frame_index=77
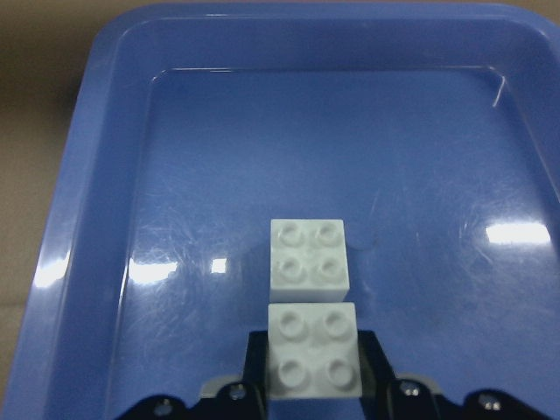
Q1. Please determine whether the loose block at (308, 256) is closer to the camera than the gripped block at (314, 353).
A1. No

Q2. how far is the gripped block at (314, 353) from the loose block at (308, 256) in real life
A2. Roughly 4 cm

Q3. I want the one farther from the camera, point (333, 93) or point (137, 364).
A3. Point (333, 93)

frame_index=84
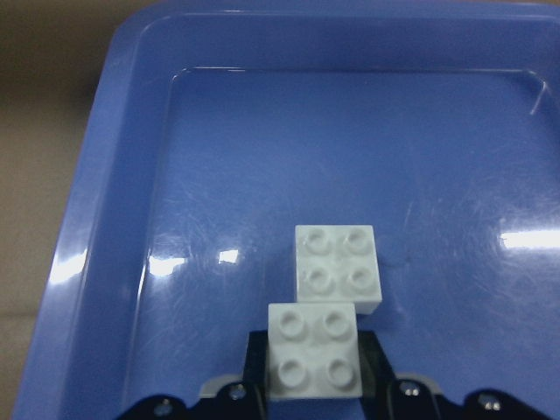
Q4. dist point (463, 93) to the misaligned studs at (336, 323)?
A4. Roughly 16 cm

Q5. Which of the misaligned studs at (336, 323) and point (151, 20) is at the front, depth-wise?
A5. The misaligned studs at (336, 323)

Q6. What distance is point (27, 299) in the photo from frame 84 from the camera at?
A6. Roughly 17 cm

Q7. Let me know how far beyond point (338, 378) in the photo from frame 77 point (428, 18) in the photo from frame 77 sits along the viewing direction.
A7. Roughly 10 cm

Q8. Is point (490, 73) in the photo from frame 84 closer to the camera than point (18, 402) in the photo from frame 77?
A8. No

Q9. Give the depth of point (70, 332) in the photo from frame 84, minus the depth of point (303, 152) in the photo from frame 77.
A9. -9 cm

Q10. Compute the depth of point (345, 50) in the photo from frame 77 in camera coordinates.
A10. Roughly 24 cm

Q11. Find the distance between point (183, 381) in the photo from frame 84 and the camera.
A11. Roughly 15 cm

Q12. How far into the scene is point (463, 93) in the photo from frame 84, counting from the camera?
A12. Roughly 23 cm

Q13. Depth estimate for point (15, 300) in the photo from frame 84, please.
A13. Roughly 17 cm

